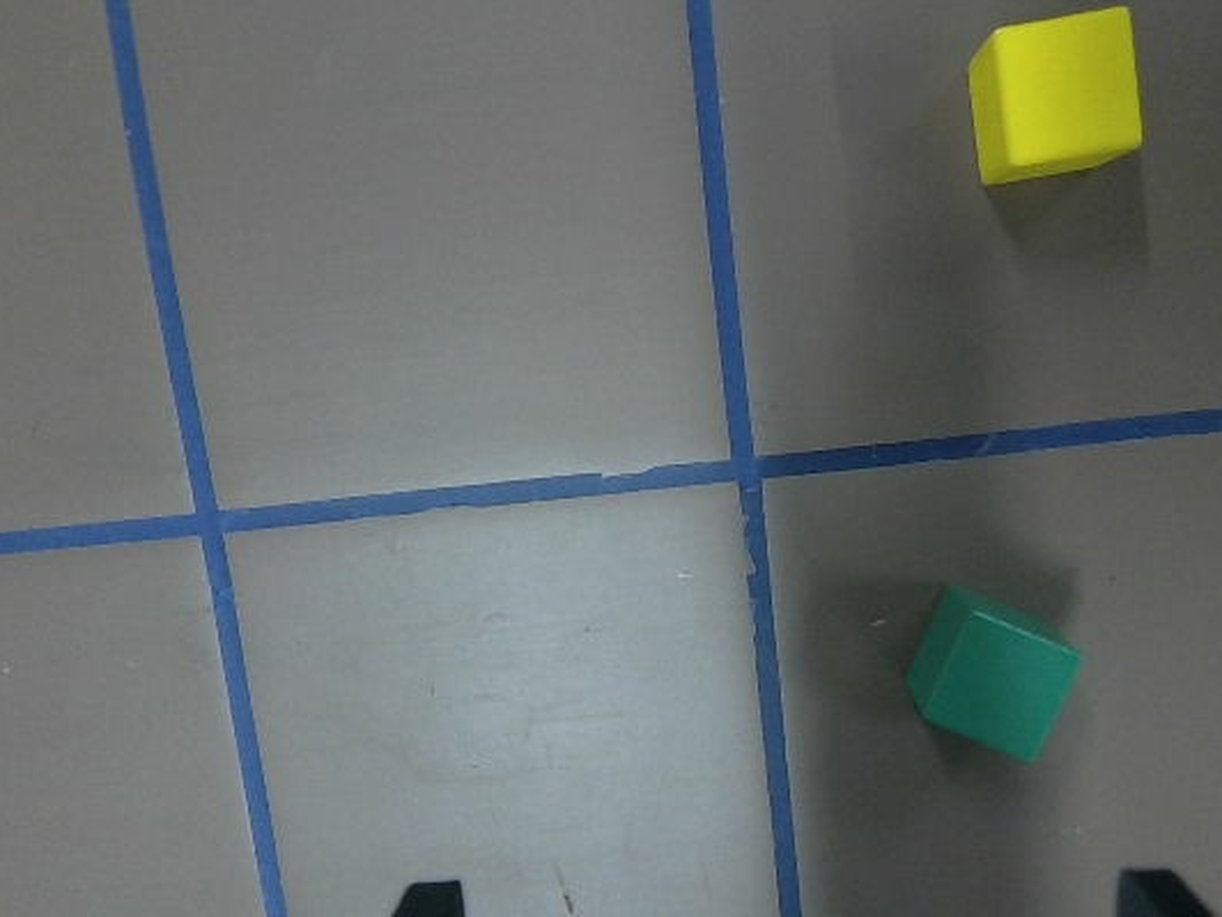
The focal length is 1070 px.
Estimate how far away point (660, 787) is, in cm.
48.6
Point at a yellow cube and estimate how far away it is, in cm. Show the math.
Pixel: (1053, 86)
Endpoints: (972, 110), (1135, 81)
Size in pixels = √((1135 - 972)² + (110 - 81)²) = 166 px
Actual size ≈ 6.0 cm
Distance from the camera = focal length · actual size / size in pixels = 1070 · 6.0 / 166 = 38.7 cm
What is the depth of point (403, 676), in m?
0.481
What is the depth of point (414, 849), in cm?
49.4
